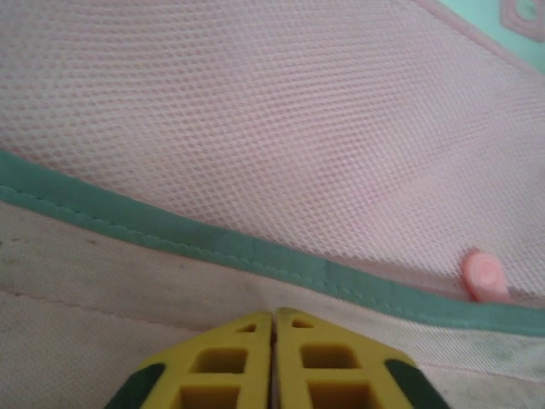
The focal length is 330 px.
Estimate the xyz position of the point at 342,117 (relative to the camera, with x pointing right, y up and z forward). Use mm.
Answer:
(26, 30, 115)

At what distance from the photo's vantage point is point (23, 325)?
0.281 feet

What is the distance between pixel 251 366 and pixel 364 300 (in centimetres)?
5.8

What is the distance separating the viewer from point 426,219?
124 millimetres

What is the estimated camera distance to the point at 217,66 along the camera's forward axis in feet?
0.33

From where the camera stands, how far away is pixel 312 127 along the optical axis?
0.365 ft

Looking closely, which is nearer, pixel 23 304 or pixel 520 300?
pixel 23 304

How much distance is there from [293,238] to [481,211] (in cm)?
8.0

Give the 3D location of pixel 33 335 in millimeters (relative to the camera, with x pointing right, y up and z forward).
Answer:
(-62, -35, 86)

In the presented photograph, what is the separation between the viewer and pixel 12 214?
84mm

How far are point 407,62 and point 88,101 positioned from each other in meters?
0.11

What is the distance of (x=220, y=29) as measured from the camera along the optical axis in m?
0.10

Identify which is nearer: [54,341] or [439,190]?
[54,341]

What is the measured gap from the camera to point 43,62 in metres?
0.09

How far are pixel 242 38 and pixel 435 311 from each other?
113 millimetres

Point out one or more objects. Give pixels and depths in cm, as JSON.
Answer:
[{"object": "green-tinted trim strip", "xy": [256, 250], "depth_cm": 10.3}]

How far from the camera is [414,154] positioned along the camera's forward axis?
4.82 inches
